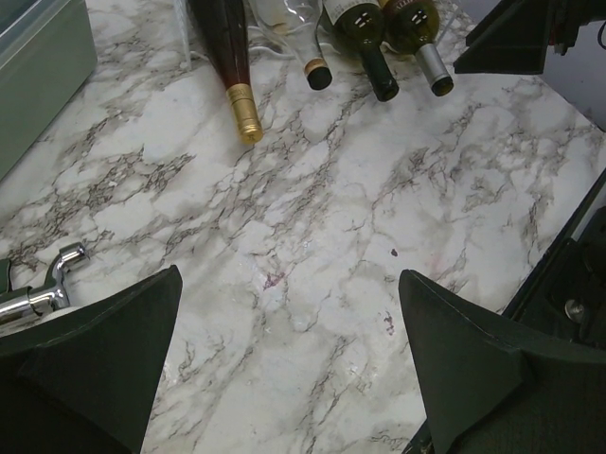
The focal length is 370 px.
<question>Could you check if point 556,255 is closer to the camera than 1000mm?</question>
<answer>yes</answer>
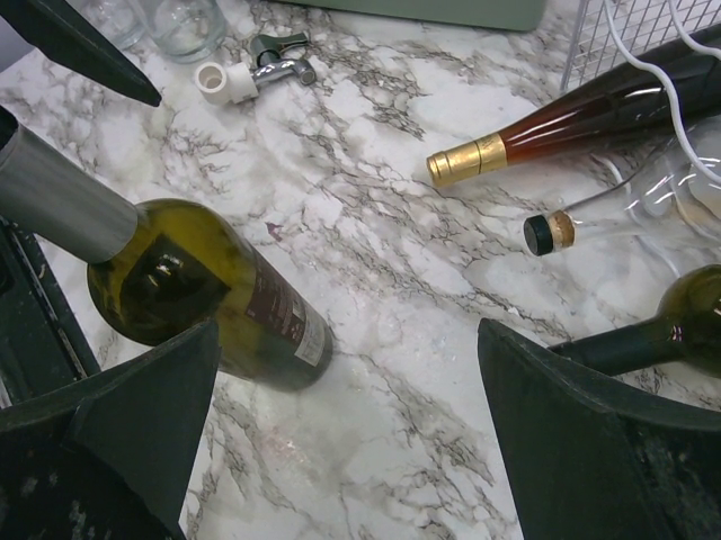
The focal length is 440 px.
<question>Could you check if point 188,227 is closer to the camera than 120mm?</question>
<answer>no</answer>
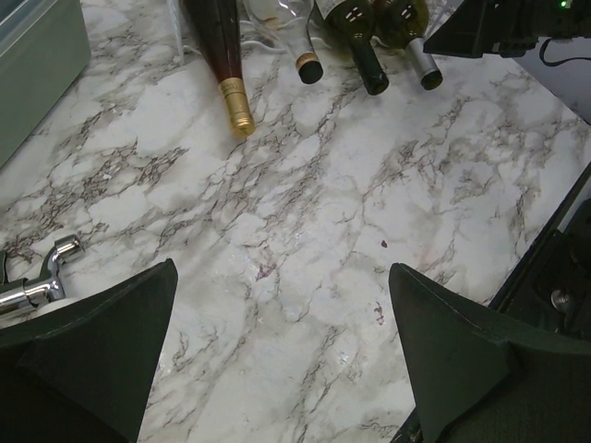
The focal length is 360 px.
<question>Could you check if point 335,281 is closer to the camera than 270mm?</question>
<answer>no</answer>
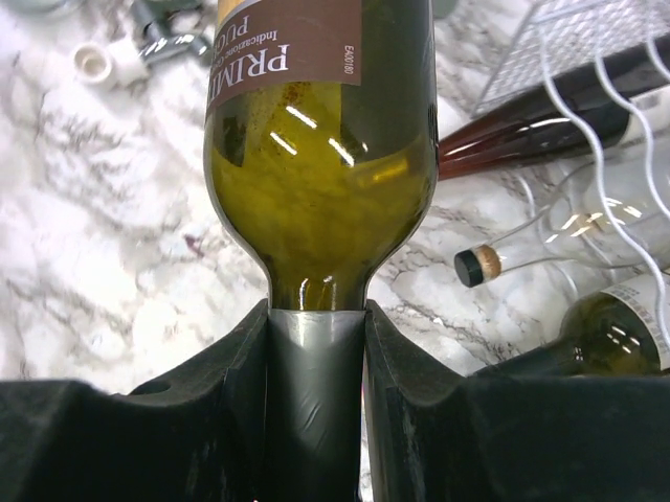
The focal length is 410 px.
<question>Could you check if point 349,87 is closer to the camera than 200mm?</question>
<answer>yes</answer>
